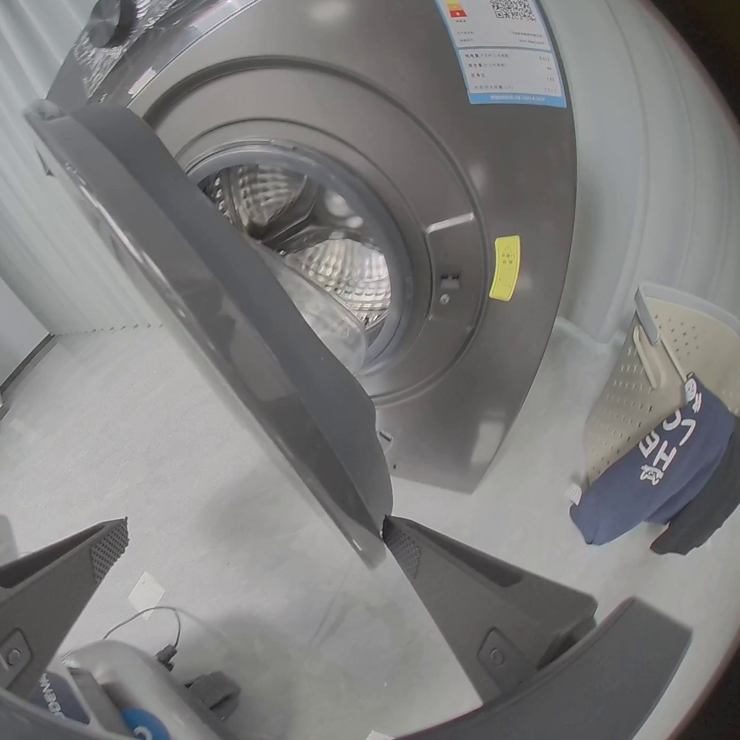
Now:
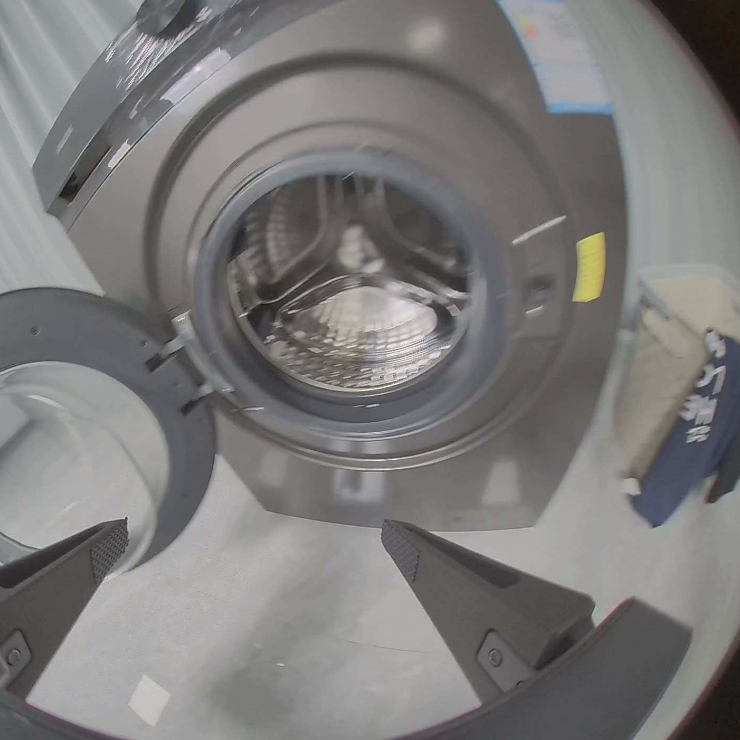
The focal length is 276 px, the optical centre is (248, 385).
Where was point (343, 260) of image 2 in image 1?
[331, 210]
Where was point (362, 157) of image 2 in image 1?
[274, 151]
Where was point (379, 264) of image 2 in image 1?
[360, 217]
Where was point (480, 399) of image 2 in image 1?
[394, 365]
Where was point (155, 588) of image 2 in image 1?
[148, 485]
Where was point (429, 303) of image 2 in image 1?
hidden
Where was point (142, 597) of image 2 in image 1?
[137, 491]
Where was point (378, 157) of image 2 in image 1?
[288, 151]
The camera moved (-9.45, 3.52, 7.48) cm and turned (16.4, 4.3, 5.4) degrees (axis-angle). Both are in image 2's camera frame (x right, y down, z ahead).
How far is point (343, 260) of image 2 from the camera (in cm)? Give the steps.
Match in image 1: (331, 210)
Lens distortion: too large to triangulate
Depth by eye ~ 48.6 cm
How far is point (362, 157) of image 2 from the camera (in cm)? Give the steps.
Match in image 1: (274, 151)
Lens distortion: too large to triangulate
Depth by eye ~ 16.1 cm
